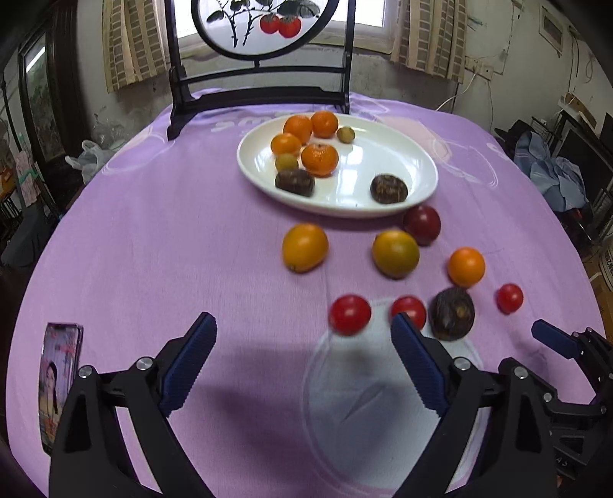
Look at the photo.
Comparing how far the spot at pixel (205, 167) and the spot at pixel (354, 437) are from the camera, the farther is the spot at pixel (205, 167).
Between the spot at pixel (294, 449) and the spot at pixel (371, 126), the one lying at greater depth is the spot at pixel (371, 126).
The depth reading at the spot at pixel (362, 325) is 15.2 centimetres.
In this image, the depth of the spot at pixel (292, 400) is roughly 13.5 centimetres.
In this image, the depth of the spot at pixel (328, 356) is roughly 15.5 centimetres.
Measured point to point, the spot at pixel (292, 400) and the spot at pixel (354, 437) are 5.0 centimetres apart.
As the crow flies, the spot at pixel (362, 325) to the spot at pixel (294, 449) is 9.8 centimetres.
